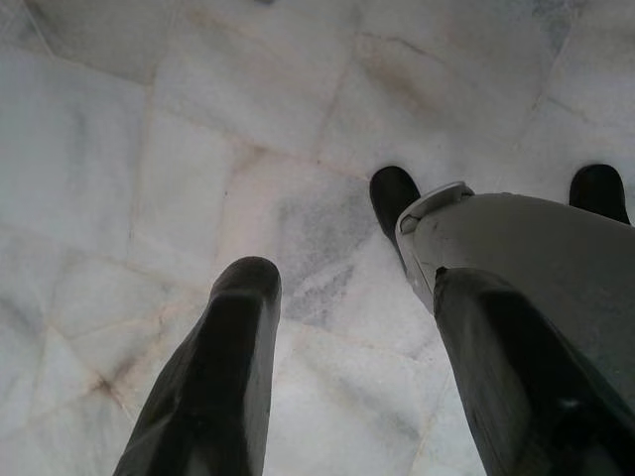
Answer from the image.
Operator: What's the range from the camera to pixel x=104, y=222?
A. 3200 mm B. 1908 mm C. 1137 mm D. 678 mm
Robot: D
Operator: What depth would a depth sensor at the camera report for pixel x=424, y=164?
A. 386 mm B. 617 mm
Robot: B
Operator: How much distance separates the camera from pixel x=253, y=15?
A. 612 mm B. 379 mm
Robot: A
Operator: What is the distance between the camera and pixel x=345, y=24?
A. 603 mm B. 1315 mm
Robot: A
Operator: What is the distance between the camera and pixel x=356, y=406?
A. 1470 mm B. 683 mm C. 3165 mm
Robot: B
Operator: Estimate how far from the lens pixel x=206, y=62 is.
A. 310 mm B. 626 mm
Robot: B
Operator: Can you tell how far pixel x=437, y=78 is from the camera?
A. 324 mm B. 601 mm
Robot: B
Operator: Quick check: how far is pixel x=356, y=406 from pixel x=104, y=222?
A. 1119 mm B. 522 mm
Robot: B
